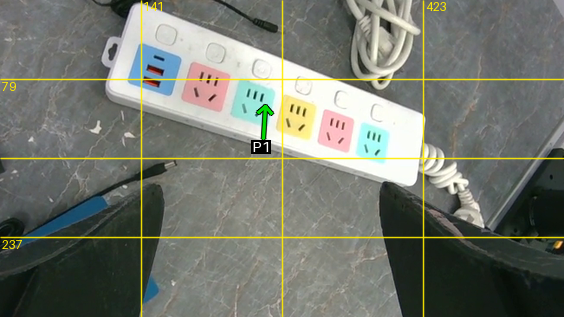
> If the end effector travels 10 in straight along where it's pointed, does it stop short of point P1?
no
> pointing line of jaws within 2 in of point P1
no
